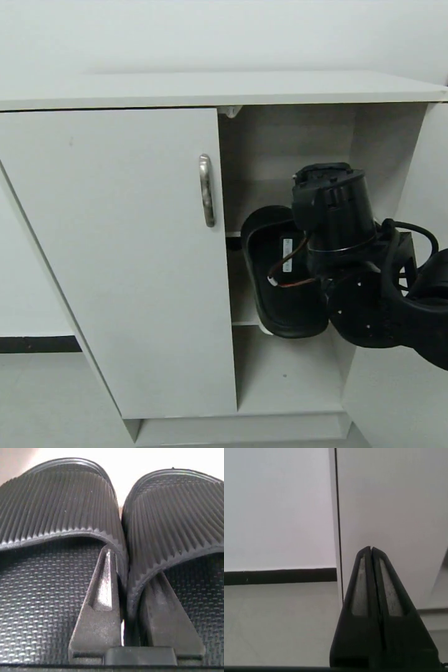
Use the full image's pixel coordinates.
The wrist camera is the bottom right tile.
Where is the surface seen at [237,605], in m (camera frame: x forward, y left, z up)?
(0.850, 0.390, -0.182)

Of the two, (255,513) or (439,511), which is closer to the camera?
(439,511)

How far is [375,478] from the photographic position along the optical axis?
352 mm

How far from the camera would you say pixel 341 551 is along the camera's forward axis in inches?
17.63

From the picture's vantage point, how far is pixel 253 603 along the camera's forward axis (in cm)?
85.1

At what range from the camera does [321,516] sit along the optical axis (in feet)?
2.382

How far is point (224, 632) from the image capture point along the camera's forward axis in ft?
2.522

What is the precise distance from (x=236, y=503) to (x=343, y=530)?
1.502ft

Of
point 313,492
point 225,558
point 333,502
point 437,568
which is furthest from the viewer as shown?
point 225,558

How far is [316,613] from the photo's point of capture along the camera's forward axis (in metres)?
0.797

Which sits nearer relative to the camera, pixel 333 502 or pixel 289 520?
pixel 333 502

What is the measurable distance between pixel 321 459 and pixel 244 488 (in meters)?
0.259

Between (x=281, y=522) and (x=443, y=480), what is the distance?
0.544 metres

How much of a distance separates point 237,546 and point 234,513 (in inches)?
5.47

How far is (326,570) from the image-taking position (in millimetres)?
869

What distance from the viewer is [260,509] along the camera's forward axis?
0.713 m

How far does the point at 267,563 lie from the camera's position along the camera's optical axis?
33.72 inches

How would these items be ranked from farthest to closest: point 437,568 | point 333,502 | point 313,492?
1. point 313,492
2. point 437,568
3. point 333,502

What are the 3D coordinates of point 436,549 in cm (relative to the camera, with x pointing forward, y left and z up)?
(46.0, -23.5, 2.6)

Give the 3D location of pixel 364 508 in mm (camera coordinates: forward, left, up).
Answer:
(387, -54, 99)

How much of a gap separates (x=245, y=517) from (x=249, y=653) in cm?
45.4

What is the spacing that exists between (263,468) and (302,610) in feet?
1.666

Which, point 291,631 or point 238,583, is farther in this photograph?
point 238,583
